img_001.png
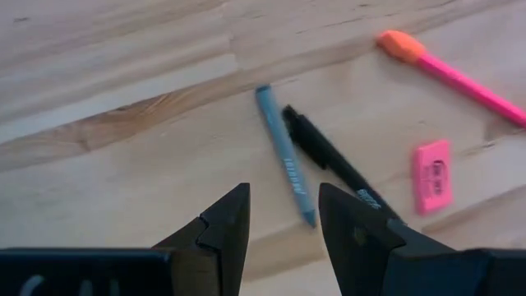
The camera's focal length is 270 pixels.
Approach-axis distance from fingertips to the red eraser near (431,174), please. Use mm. about 59 mm
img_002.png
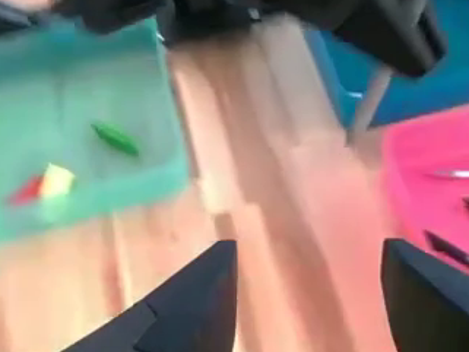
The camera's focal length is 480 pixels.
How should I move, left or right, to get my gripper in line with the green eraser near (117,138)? left
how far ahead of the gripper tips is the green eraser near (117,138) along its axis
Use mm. about 347 mm
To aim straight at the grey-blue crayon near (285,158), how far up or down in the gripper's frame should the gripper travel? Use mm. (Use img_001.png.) up: 1 mm
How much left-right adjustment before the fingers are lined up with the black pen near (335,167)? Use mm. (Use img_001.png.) right: 31 mm
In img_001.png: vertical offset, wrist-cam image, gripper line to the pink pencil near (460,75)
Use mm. up: 43 mm
